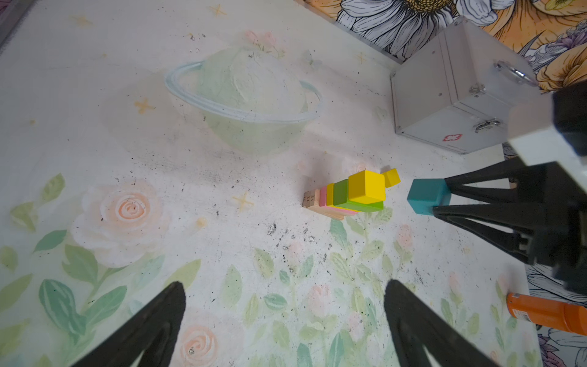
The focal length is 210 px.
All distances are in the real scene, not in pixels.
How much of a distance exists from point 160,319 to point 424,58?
570mm

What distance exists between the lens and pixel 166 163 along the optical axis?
0.283m

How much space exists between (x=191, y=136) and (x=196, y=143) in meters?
0.013

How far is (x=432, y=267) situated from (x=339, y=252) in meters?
0.232

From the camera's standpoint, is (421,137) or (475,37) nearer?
(475,37)

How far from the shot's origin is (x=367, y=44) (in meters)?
0.515

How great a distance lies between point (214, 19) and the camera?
36.4 cm

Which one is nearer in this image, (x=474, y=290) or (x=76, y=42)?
(x=76, y=42)

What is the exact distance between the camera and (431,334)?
6.7 centimetres

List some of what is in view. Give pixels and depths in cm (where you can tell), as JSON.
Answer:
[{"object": "tower", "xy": [346, 197], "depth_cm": 26.0}, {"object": "teal cube", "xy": [427, 195], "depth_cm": 22.4}, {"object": "silver metal case", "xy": [451, 105], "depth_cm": 37.5}, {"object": "orange bottle", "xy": [546, 313]}]

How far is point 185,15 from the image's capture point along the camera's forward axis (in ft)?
1.132

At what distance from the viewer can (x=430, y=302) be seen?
406mm

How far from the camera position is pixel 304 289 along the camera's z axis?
0.316 m

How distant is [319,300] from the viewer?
0.322 m

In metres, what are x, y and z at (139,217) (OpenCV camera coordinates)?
(-0.183, 0.048, 0.257)

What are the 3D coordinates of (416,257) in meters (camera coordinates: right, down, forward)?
(0.267, 0.153, 0.419)

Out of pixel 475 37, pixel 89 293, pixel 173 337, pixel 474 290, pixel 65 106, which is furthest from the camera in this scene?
pixel 474 290

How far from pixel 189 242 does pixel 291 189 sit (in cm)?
16.7
